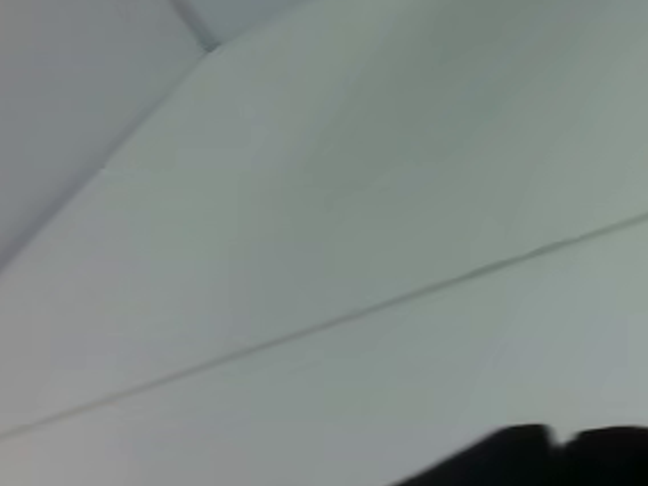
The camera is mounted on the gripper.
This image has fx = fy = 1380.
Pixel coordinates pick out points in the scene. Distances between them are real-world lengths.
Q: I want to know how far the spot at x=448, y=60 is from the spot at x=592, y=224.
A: 322 millimetres
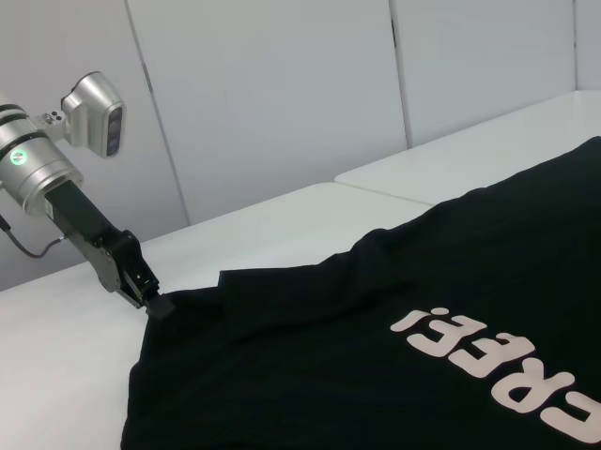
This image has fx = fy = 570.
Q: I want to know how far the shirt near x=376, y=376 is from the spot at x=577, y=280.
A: 191 millimetres
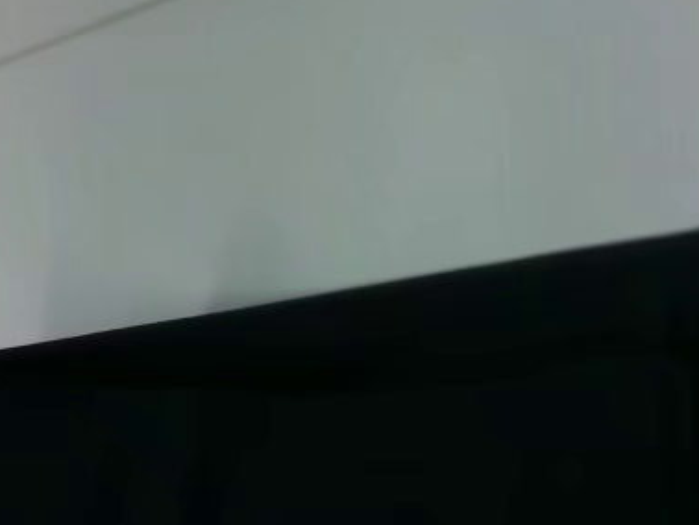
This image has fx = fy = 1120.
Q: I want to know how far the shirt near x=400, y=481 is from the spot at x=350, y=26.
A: 158 millimetres
